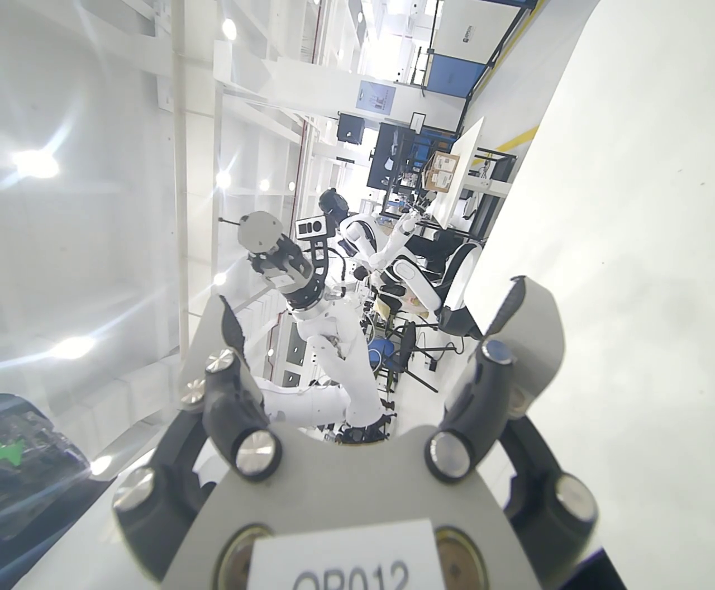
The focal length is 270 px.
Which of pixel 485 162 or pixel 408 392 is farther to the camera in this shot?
pixel 408 392

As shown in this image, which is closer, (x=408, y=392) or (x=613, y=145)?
(x=613, y=145)

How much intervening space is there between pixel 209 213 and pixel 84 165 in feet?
4.268

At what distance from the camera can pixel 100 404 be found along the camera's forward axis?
306.0 cm

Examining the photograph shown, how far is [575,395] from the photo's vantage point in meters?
0.257

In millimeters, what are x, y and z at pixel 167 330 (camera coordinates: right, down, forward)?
(-3089, 784, 3906)

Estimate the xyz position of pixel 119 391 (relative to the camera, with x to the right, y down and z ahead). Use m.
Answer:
(-3.235, 1.477, 3.265)

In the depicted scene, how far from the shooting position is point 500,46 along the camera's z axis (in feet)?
10.490

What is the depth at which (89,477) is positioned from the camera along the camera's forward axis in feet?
1.288

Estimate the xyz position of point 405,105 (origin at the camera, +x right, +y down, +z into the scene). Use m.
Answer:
(0.702, -2.915, 4.194)

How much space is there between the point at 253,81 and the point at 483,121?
13.131 ft

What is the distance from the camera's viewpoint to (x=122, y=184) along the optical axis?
2802mm

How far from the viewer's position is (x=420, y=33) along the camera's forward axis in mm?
4416

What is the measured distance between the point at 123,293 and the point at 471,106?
19.178 ft

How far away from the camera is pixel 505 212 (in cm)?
54.7

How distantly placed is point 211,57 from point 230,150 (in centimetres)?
117.7

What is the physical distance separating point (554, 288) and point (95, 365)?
14.862 feet

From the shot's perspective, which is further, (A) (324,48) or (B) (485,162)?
(A) (324,48)

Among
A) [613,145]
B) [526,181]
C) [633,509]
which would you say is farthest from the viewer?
[526,181]

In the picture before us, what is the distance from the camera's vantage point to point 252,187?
4.704 metres

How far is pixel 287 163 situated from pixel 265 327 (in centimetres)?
346.3

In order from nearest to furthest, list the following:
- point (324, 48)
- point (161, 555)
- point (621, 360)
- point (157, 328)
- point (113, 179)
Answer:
point (161, 555) < point (621, 360) < point (113, 179) < point (157, 328) < point (324, 48)

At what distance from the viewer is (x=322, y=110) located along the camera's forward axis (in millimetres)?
4244
